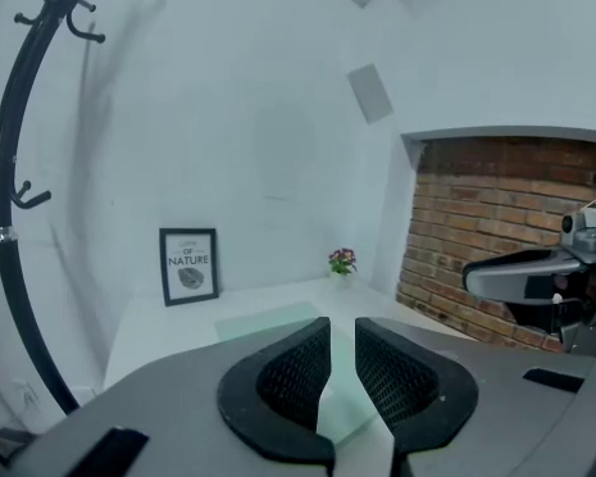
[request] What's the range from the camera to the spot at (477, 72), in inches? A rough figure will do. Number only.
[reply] 14
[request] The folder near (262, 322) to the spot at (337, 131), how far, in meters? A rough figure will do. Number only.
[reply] 0.71
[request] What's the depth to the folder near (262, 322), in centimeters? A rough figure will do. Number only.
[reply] 43
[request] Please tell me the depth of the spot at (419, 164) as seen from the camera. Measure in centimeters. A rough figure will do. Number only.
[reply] 74
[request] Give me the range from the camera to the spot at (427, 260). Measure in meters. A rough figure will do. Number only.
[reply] 0.72
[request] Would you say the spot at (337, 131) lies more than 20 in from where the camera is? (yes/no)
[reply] yes
